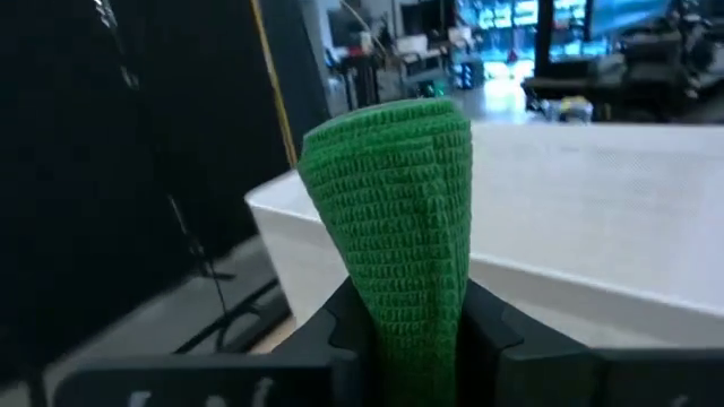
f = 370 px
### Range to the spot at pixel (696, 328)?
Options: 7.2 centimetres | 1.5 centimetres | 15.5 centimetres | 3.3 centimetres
15.5 centimetres

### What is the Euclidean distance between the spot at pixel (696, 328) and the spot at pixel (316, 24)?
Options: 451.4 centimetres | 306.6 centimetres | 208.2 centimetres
451.4 centimetres

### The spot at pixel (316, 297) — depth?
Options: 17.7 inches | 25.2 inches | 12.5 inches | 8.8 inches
12.5 inches

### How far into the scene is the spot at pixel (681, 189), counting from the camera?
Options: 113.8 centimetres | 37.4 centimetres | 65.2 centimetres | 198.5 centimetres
37.4 centimetres

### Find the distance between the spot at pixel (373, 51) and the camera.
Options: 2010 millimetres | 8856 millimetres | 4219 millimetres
4219 millimetres

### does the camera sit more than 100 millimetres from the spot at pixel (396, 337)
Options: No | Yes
No

